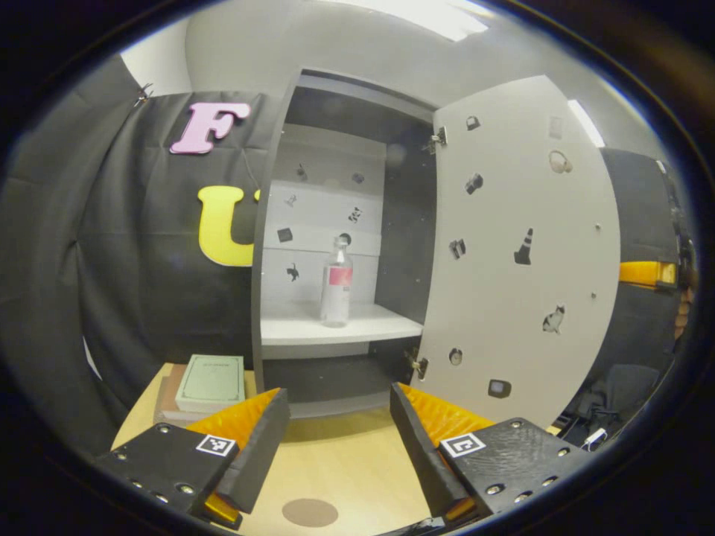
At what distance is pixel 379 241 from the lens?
0.758m

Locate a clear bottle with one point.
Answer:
[337, 283]

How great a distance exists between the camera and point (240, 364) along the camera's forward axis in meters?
0.604

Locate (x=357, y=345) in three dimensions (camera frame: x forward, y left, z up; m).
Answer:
(0.748, -0.004, -0.289)

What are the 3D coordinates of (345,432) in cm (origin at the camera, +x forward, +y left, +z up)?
(50.2, 2.4, -51.1)

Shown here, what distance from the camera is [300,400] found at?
0.464 metres

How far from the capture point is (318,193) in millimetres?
678

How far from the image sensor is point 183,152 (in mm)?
633

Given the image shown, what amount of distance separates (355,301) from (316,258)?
0.196 meters

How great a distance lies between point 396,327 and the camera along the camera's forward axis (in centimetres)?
51.9

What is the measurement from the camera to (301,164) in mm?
650

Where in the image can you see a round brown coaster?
(309,512)

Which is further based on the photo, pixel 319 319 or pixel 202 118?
pixel 202 118

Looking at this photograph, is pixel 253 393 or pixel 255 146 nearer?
pixel 253 393

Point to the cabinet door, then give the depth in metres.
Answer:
(527, 253), 0.304 metres

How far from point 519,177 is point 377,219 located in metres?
0.495

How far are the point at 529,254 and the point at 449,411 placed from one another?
31.5 cm

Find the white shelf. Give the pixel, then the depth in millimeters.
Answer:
[296, 324], 476 millimeters

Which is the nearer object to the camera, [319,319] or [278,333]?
[278,333]

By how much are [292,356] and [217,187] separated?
0.707 metres

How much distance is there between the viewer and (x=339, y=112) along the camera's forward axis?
52.3cm
